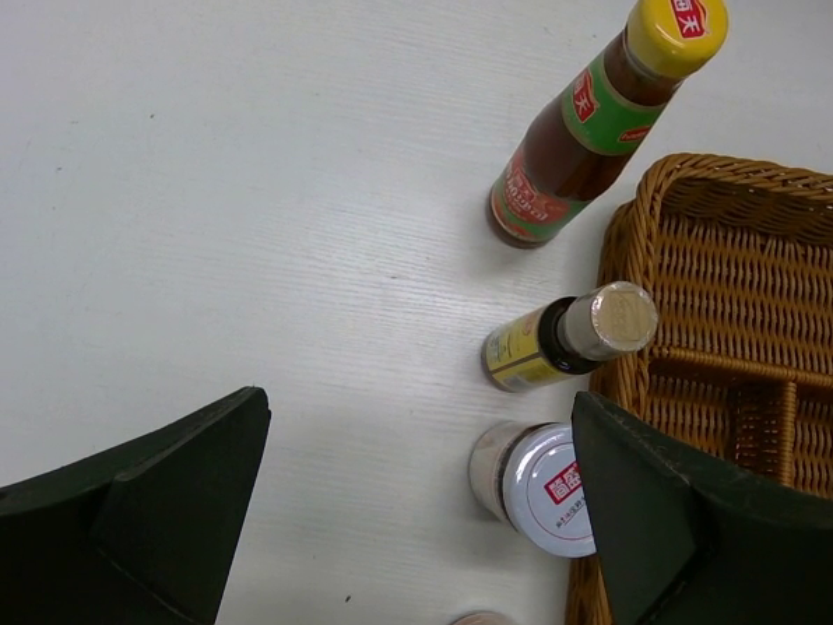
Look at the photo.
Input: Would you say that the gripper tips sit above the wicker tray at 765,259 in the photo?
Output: No.
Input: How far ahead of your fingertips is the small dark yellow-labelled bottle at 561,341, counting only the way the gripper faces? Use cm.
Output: Still 6.9 centimetres.
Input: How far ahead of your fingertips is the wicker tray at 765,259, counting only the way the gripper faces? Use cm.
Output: Still 20.8 centimetres.
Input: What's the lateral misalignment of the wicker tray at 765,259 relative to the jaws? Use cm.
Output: 23.6 centimetres right or so.
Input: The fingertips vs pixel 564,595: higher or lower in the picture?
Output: The fingertips are higher in the picture.
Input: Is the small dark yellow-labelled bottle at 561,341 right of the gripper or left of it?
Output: Right for the small dark yellow-labelled bottle at 561,341.
